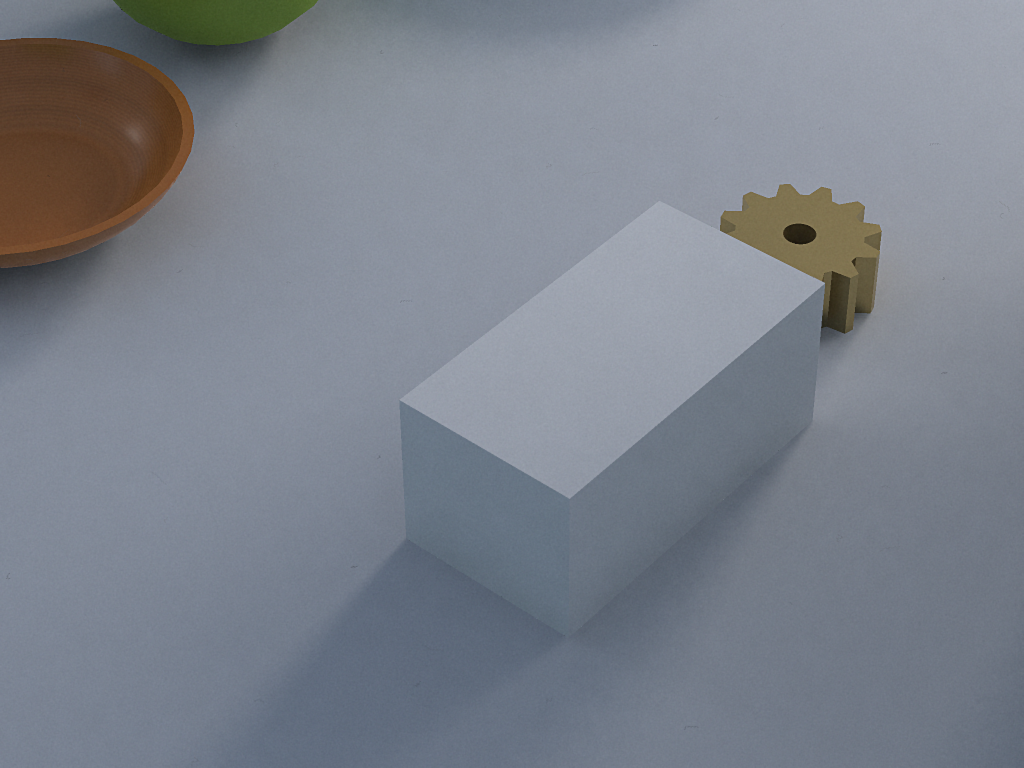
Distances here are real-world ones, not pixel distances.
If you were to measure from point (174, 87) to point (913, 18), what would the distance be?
0.707ft

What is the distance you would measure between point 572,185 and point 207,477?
0.466ft

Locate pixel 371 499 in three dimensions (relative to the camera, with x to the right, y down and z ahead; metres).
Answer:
(-0.033, 0.027, 0.608)

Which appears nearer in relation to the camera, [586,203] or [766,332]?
[766,332]

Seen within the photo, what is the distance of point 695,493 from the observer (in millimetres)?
593

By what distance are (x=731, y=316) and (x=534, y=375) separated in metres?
0.049

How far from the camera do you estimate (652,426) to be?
22.16 inches

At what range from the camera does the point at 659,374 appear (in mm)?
575

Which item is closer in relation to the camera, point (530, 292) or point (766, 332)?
point (766, 332)

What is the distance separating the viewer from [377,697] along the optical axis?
562mm

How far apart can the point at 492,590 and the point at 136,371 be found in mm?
116

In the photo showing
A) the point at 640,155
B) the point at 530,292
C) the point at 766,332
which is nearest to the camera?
the point at 766,332

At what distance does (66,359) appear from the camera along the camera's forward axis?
2.119ft

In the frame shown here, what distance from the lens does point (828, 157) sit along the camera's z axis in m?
0.705

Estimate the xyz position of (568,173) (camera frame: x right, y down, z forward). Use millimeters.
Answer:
(15, -56, 701)

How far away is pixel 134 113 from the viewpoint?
0.704 m

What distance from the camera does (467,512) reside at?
0.575 meters

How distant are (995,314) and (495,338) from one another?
5.66 inches

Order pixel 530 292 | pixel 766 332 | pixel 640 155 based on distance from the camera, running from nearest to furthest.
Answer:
pixel 766 332 < pixel 530 292 < pixel 640 155

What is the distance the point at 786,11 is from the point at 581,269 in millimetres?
186

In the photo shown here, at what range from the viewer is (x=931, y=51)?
74.2 centimetres

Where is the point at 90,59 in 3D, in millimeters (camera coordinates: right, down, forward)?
(-115, -88, 711)
